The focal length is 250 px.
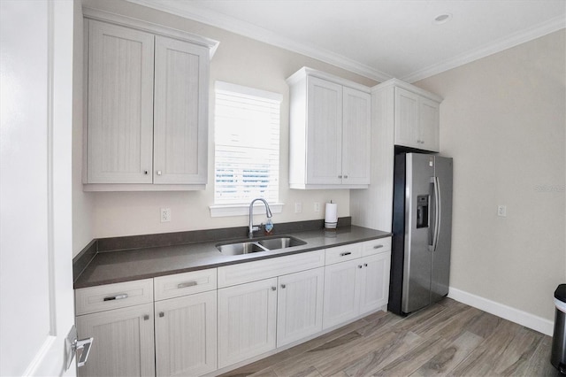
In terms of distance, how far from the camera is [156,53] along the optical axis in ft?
5.82

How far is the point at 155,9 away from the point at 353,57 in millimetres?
2153

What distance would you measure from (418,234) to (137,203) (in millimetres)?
2766

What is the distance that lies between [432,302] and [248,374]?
222cm

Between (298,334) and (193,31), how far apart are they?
281 centimetres

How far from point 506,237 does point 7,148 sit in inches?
144

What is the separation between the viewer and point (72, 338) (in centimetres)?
74

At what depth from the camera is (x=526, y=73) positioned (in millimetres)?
2521

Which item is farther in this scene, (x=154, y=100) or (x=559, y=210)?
(x=559, y=210)

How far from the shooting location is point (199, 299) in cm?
168

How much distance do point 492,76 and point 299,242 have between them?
2.80 m

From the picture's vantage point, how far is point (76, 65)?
1446mm

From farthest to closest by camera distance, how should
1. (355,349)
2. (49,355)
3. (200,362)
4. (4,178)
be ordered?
(355,349), (200,362), (49,355), (4,178)

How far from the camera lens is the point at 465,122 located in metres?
2.96

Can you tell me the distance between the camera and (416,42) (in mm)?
2674

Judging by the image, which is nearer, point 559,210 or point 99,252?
point 99,252

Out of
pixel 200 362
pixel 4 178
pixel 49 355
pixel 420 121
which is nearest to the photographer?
pixel 4 178

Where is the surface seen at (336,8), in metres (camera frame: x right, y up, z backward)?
(0.47, 1.57, -2.18)

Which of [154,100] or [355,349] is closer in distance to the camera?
[154,100]

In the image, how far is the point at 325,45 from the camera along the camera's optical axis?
2.80 meters

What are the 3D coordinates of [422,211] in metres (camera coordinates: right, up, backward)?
(1.54, -0.25, -2.76)

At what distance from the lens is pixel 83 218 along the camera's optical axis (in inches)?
64.1

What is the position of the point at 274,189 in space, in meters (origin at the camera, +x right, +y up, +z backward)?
(-0.09, -0.01, -2.71)
